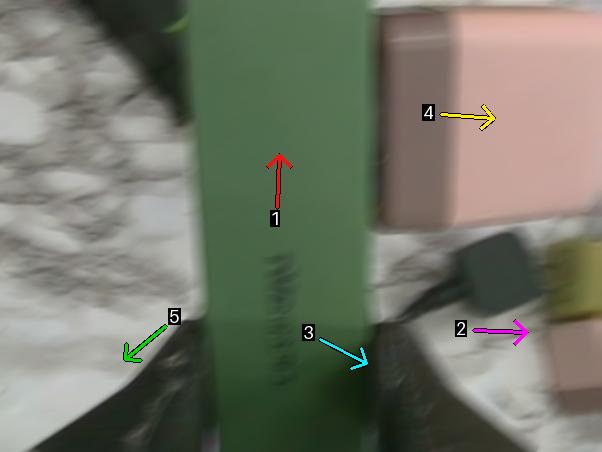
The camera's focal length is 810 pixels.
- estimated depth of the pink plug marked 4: 15cm
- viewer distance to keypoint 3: 14cm
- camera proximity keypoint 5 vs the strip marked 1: The strip marked 1
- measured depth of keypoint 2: 41cm
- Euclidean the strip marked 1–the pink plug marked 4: 4cm
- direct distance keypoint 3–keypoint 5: 19cm
